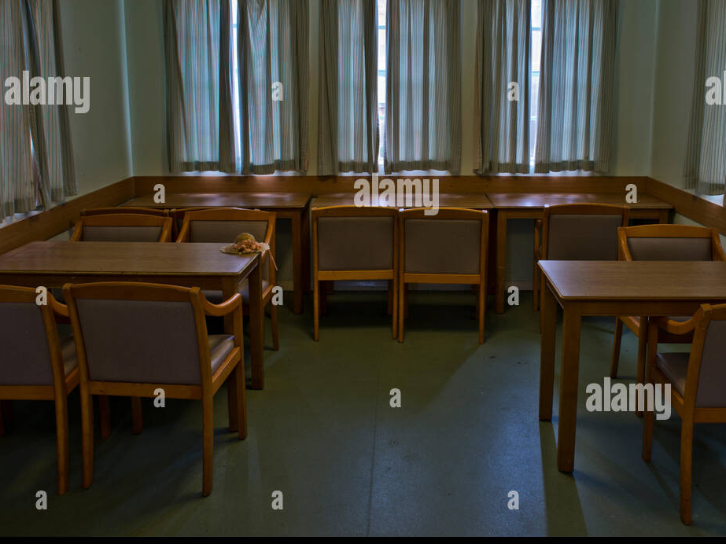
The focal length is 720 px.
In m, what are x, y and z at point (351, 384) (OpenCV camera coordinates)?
(-0.06, 0.60, 3.95)

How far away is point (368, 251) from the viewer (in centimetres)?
454

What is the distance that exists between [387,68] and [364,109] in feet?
1.15

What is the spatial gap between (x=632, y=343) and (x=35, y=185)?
3.66 meters

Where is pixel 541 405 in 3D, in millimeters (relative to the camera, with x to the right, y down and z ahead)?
(863, 641, 3496)

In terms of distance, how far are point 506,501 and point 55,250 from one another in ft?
8.37

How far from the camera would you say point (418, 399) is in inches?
148

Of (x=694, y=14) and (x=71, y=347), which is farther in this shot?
(x=694, y=14)

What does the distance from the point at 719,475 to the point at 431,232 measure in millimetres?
2077

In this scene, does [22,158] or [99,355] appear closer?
[99,355]

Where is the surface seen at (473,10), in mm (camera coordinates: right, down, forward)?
(845, -1992, 5381)

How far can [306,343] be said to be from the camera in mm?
4566

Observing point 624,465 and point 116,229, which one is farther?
point 116,229

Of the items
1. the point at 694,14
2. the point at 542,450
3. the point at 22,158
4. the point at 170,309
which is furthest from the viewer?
the point at 694,14

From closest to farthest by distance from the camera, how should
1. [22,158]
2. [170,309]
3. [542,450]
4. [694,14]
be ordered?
[170,309], [542,450], [22,158], [694,14]

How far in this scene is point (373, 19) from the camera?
5.31m

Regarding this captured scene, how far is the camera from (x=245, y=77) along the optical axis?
211 inches

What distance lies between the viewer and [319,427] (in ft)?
11.4

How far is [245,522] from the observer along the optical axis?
2764 mm

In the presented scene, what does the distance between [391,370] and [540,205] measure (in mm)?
1747

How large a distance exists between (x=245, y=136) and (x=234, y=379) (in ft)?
8.70

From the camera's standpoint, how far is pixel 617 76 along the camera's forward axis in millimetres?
5446

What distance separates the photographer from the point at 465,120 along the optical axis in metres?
5.55
